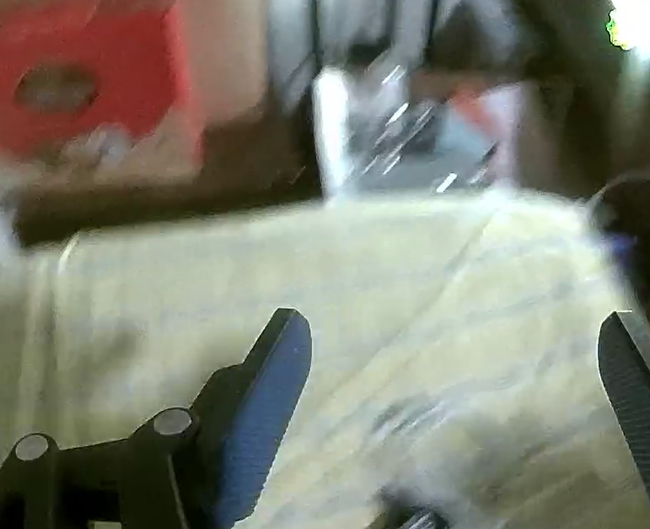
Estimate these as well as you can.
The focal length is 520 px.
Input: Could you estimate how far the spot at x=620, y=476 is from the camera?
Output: About 250 millimetres.
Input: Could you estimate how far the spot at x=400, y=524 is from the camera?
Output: About 248 millimetres.
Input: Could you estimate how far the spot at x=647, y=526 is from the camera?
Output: About 227 millimetres.
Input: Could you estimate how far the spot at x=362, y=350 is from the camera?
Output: About 316 millimetres.
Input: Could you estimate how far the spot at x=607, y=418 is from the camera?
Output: About 273 millimetres.
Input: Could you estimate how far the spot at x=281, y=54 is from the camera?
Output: About 967 millimetres.
